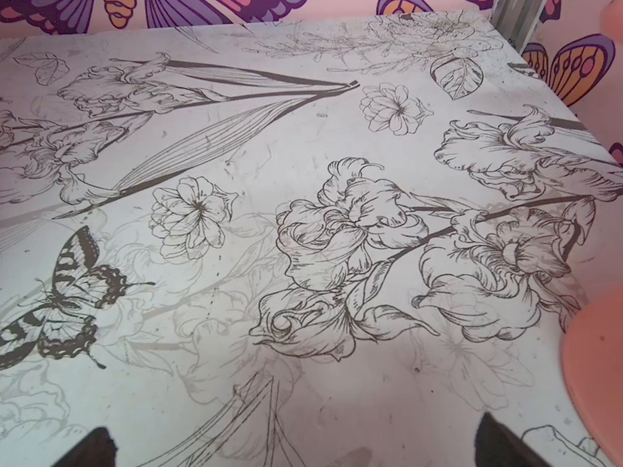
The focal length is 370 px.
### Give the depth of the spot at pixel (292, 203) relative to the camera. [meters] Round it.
0.24 m

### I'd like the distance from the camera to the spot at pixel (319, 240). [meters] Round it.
0.22 m

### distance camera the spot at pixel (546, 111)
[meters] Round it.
0.31 m

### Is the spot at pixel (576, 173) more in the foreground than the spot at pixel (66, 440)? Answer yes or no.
no

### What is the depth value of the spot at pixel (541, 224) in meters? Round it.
0.24 m

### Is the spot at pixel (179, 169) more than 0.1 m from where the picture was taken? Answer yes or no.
yes

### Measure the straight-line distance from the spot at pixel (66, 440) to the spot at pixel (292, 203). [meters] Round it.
0.16 m

